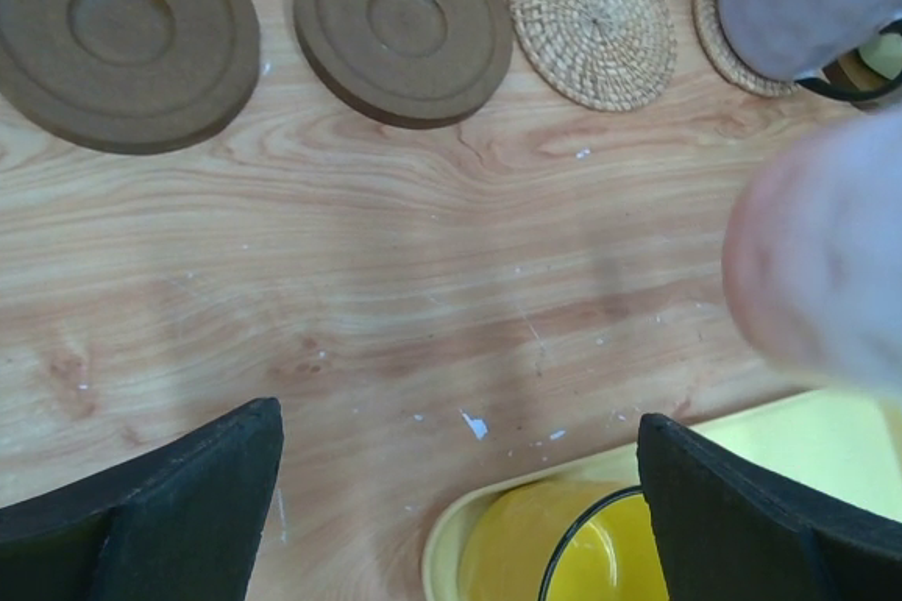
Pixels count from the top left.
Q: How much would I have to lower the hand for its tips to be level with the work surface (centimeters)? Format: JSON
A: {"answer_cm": 12.5}
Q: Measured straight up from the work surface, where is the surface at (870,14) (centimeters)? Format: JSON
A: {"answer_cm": 7.8}
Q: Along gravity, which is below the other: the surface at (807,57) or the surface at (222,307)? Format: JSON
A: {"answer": "surface at (222,307)"}
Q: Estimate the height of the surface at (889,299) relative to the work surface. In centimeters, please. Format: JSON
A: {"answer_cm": 16.6}
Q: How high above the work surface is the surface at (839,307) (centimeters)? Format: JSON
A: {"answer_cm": 15.3}
